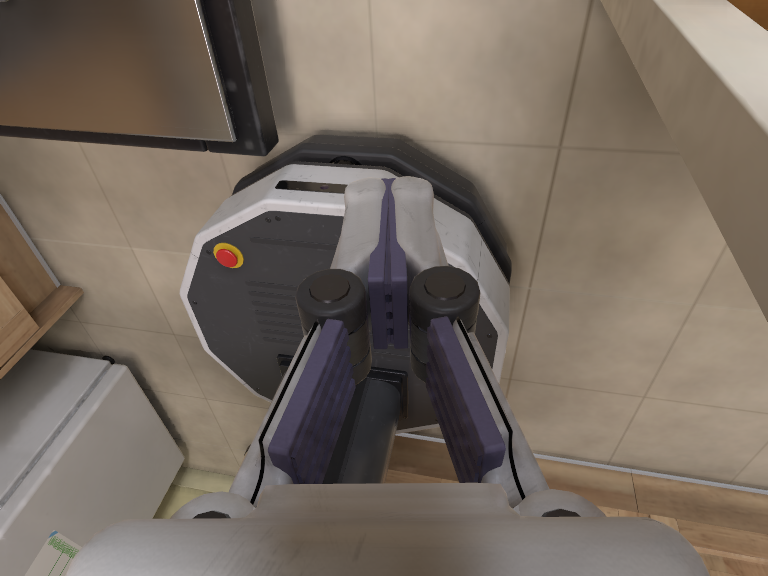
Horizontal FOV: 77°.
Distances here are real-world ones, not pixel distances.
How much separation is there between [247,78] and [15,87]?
0.38 metres

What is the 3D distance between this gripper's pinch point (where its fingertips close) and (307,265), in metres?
0.59

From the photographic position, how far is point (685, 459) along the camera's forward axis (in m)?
1.26

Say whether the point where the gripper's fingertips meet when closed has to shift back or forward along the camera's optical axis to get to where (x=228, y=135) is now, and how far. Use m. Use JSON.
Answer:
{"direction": "forward", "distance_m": 0.554}

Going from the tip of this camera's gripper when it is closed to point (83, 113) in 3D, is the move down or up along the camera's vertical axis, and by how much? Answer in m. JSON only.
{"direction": "up", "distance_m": 0.248}

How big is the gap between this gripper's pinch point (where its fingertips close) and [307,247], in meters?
0.56

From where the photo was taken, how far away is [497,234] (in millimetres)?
845

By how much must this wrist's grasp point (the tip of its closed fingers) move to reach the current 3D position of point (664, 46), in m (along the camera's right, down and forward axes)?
(0.192, -0.153, 0.197)

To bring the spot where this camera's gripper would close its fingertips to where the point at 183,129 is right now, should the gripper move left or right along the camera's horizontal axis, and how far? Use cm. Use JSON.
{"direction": "left", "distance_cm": 29.2}

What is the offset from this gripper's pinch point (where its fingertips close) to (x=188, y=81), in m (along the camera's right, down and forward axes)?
(-0.264, -0.263, 0.512)

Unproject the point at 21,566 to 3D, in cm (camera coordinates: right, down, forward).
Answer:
(-85.6, 65.8, 114.0)

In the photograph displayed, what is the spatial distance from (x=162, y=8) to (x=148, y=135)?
0.19 meters

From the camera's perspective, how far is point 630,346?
1.03 meters

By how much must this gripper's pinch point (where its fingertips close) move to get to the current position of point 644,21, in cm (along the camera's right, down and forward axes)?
(20.6, -19.9, 24.9)

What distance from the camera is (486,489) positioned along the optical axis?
62 mm

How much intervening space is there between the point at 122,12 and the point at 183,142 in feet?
0.59

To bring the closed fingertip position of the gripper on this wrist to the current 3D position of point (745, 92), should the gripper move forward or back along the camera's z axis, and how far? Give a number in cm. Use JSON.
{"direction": "forward", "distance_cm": 9.4}

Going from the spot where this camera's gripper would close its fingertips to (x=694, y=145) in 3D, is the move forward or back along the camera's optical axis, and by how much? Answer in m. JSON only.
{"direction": "forward", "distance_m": 0.133}

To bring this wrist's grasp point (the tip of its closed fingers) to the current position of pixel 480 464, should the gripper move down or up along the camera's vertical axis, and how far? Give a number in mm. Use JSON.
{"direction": "down", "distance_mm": 42}

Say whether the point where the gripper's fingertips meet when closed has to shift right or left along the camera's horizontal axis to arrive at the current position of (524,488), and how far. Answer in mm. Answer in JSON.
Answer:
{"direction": "right", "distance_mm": 21}
